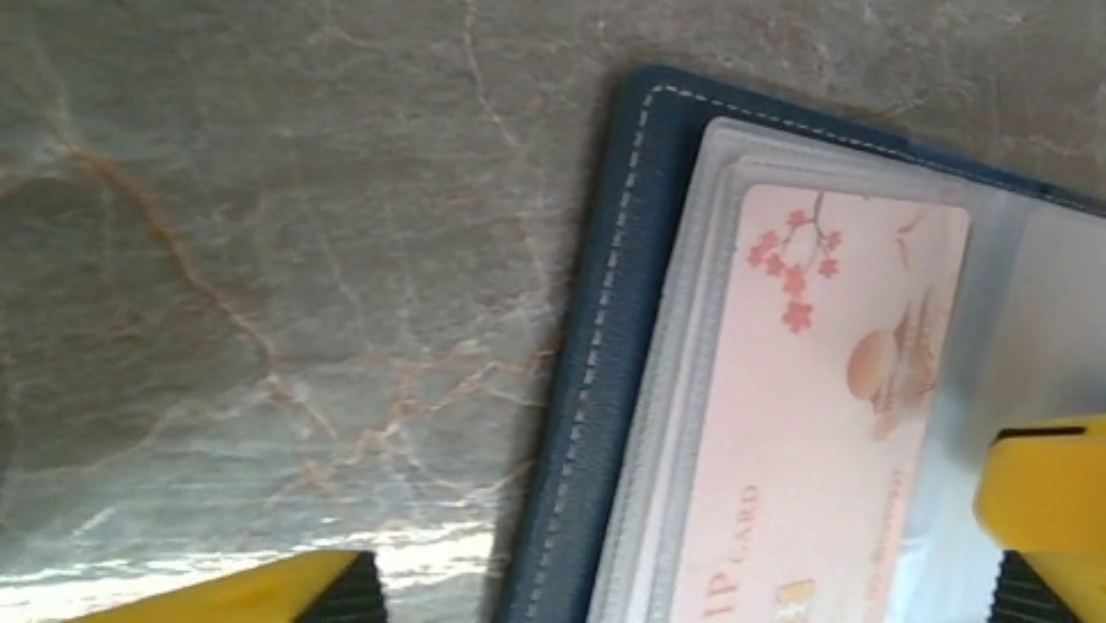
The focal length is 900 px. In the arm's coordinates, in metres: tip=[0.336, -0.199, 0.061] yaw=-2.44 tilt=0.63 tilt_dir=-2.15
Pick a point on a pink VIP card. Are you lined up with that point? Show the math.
Pink VIP card: at (840, 286)
Where the gripper would land if lowered vertically: (497, 422)
Offset right in the image ≈ 0.056 m
Offset up in the image ≈ 0.013 m
Image right, in the arm's axes = (cos(yaw), sin(yaw)) = (cos(-2.44), sin(-2.44)) = (-0.764, -0.645)
Image up, in the arm's axes = (-sin(yaw), cos(yaw)) = (0.645, -0.764)
Move = offset right · image right + offset up · image up = 0.056 · (-0.764, -0.645) + 0.013 · (0.645, -0.764) = (-0.034, -0.046) m
Goal = tip + move = (0.336, -0.199) + (-0.034, -0.046) = (0.302, -0.245) m
Distance to move = √((-0.034)² + (-0.046)²) = 0.057 m
Lined up (within 0.02 m)? 0.057 ≥ 0.02, so no
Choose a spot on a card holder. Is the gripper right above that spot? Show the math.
Card holder: at (669, 108)
Where the gripper would land if lowered vertically: (497, 422)
Offset right in the image ≈ 0.028 m
Offset up in the image ≈ 0.044 m
Image right, in the arm's axes = (cos(yaw), sin(yaw)) = (cos(-2.44), sin(-2.44)) = (-0.764, -0.645)
Image up, in the arm's axes = (-sin(yaw), cos(yaw)) = (0.645, -0.764)
Move = offset right · image right + offset up · image up = 0.028 · (-0.764, -0.645) + 0.044 · (0.645, -0.764) = (0.007, -0.052) m
Goal = tip + move = (0.336, -0.199) + (0.007, -0.052) = (0.343, -0.251) m
Distance to move = √(0.007² + (-0.052)²) = 0.052 m
Lined up (within 0.02 m)? 0.052 ≥ 0.02, so no
